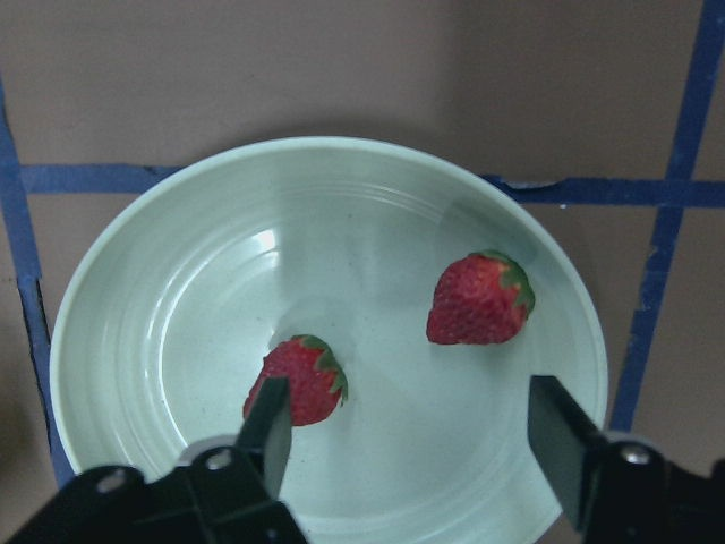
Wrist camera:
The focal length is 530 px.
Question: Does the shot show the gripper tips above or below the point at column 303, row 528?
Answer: above

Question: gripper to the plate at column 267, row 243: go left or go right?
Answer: left

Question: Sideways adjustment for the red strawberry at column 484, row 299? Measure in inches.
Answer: 1.0 in to the right

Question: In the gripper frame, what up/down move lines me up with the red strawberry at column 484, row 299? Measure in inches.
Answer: 1.0 in up

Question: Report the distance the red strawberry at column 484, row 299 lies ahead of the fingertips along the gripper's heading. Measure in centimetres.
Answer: roughly 1.7 cm

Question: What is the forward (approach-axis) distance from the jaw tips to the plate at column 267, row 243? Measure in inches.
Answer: roughly 1.4 in

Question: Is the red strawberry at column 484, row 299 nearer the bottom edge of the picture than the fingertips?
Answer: no

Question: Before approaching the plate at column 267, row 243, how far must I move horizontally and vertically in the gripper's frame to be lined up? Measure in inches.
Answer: 1.9 in to the left; 1.6 in up

